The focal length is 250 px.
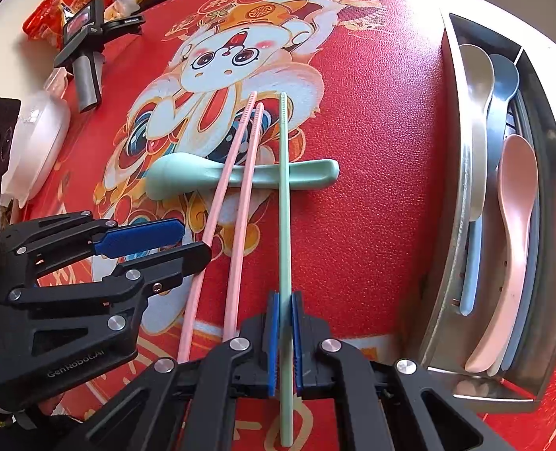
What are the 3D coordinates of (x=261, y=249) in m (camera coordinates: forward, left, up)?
(0.143, 0.010, -0.014)

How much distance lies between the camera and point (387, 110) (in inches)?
5.67

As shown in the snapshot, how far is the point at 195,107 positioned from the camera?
191 millimetres

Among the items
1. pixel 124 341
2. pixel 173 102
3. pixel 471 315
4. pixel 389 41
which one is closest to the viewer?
pixel 124 341

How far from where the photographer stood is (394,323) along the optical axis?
113 millimetres

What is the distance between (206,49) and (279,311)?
0.907 feet

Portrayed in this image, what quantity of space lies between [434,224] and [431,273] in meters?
0.03

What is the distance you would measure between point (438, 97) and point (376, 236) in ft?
0.41

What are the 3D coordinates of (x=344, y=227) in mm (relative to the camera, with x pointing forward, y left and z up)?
(134, -37, -1)

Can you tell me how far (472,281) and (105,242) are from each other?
208 mm

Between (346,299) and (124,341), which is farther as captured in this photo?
(346,299)

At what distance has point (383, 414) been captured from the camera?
46 millimetres

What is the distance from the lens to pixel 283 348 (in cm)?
10.7

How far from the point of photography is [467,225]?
0.08 metres

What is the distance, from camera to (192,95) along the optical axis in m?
0.20

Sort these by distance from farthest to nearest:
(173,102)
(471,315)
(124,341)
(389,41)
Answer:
(173,102) → (389,41) → (471,315) → (124,341)

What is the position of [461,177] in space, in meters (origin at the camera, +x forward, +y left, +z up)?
(0.084, -0.080, 0.022)

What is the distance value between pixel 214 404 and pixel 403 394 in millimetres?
54

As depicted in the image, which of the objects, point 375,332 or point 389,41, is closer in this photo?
point 375,332

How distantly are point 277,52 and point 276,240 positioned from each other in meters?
0.17

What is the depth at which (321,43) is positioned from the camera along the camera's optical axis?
6.95 inches

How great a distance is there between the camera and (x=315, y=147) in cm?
15.0

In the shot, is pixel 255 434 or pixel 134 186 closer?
pixel 255 434
